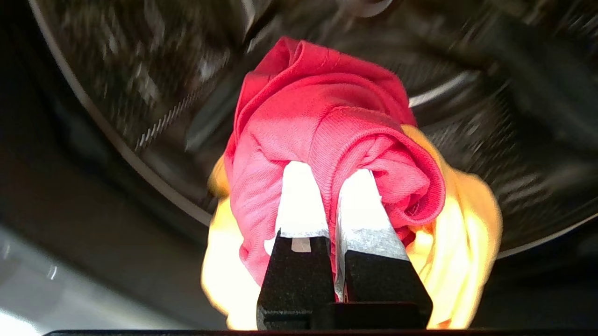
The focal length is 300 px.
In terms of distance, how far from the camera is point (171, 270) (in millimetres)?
262

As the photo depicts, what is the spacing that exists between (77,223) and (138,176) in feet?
0.217

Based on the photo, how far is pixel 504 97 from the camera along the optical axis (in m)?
0.471

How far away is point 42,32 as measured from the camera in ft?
0.730

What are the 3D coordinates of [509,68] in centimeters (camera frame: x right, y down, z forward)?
(31.3, -15.0, 44.3)

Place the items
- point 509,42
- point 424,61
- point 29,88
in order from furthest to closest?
point 424,61 > point 509,42 > point 29,88

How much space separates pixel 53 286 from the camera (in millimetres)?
255

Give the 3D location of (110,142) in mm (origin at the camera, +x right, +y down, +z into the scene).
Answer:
(-170, -24, 268)

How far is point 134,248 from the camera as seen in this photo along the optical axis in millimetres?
253

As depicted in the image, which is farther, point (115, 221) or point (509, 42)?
point (509, 42)

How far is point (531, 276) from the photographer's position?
206 mm

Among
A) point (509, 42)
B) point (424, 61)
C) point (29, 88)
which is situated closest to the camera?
point (29, 88)

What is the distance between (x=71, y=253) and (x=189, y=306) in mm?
98

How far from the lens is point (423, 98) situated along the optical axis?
0.619 m

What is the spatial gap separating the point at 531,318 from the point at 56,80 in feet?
1.243

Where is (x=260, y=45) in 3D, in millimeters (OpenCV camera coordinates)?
(-83, -258, 631)

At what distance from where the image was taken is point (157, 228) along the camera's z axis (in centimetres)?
27.3

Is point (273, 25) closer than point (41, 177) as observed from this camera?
No

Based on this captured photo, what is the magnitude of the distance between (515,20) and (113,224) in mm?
561

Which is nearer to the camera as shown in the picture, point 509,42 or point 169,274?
point 169,274

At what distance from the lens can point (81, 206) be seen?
0.234 meters

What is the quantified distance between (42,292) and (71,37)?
0.218 meters

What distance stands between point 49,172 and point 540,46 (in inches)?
21.77
